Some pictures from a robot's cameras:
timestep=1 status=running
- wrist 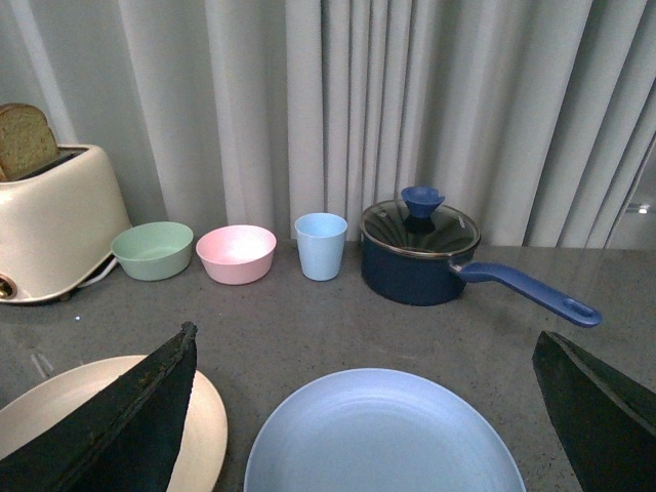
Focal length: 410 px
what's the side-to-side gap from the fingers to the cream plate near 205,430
Left: 118 millimeters.
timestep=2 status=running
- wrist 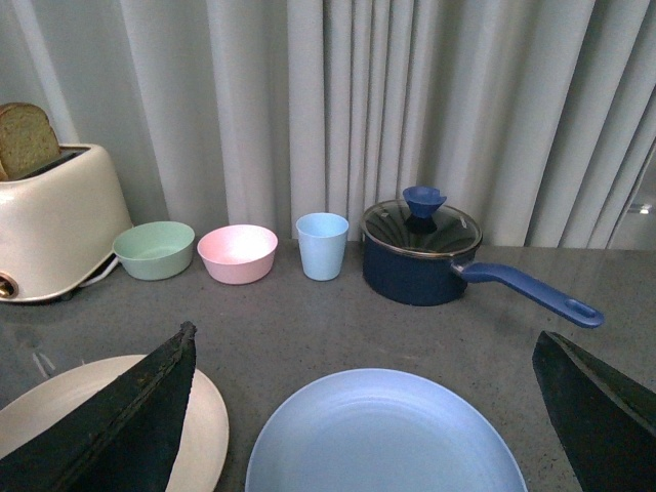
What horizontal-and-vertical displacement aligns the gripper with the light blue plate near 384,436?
Right: 44 millimeters and down: 271 millimeters.
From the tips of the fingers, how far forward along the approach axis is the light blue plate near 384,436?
About 167 millimeters.
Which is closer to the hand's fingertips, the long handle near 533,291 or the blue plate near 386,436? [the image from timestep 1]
The blue plate.
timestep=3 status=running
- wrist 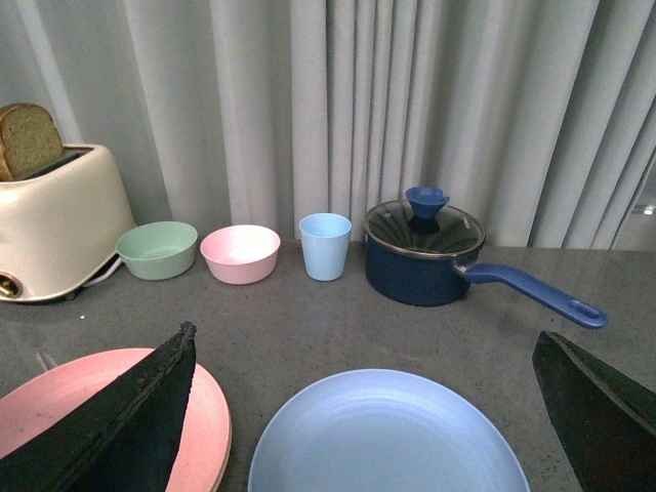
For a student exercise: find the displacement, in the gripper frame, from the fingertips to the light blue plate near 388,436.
Right: 47 millimeters, down: 272 millimeters and forward: 167 millimeters.
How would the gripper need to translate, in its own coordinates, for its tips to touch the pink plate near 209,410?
Left: 118 millimeters, down: 245 millimeters and forward: 174 millimeters.
